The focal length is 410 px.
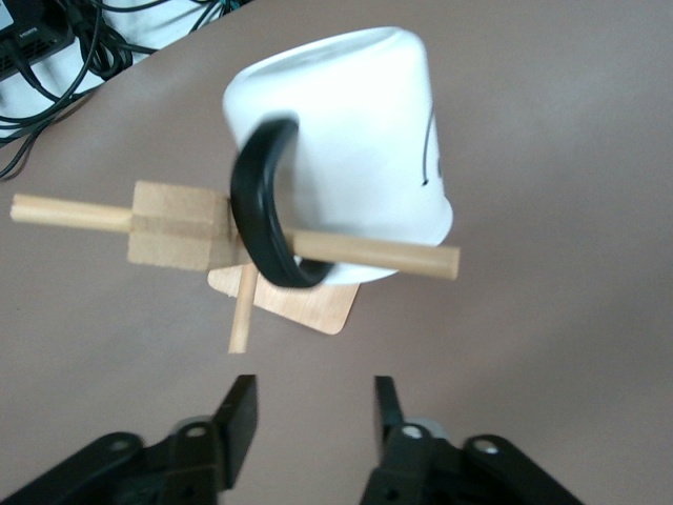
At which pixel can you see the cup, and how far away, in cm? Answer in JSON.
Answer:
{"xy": [347, 147], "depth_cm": 15.0}

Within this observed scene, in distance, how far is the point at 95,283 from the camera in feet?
1.536

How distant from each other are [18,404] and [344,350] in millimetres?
387

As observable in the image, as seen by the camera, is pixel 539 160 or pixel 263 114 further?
pixel 539 160

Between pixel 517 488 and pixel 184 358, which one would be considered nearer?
pixel 517 488

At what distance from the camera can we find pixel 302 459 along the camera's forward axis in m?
0.469

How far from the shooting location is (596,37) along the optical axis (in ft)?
1.492

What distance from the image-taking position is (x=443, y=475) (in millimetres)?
106

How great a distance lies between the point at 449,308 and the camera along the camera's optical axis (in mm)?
464

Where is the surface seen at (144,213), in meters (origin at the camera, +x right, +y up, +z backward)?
(-0.059, 0.013, -0.123)

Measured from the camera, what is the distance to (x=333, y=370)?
467 millimetres

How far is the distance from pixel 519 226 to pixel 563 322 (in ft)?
0.395

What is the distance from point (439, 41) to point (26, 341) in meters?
0.587

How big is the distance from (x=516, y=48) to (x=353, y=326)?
1.195 feet

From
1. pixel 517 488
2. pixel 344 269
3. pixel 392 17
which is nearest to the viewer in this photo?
pixel 517 488

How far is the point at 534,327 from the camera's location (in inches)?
18.22

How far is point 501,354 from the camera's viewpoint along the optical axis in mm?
464

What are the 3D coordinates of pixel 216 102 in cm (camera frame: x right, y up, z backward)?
(-14.1, 17.6, -46.2)

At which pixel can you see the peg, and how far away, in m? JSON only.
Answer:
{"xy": [399, 253], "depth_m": 0.131}
